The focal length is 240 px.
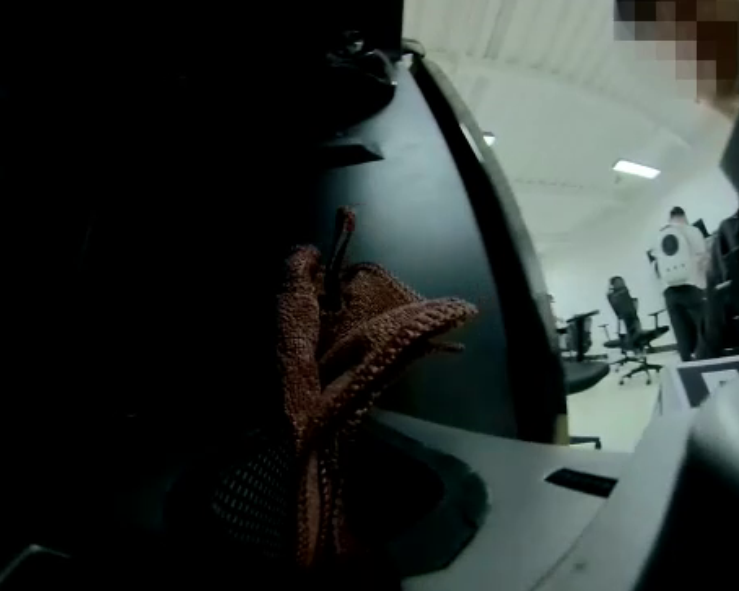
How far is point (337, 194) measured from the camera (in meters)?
0.150

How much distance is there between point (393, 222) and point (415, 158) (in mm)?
60

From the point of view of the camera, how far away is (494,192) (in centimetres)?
16.9

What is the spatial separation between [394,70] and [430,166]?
13.4 cm

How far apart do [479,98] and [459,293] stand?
263.0 cm

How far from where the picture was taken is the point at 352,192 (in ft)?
0.496

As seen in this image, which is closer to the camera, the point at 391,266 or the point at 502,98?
the point at 391,266

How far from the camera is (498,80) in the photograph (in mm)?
1600

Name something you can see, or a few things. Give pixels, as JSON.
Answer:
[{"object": "reddish-brown knitted cloth", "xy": [349, 341]}]

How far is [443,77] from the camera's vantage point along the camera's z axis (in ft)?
0.750

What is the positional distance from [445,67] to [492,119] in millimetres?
849

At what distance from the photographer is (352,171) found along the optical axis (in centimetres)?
15.5

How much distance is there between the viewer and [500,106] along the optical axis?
1905mm

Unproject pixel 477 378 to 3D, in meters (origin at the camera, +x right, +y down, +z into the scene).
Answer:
(0.064, 0.048, 0.139)

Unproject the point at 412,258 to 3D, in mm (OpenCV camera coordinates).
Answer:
(26, -22, 148)

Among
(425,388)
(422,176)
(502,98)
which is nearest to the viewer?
(425,388)

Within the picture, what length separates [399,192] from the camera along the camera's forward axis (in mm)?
157

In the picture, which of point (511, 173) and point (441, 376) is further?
point (511, 173)
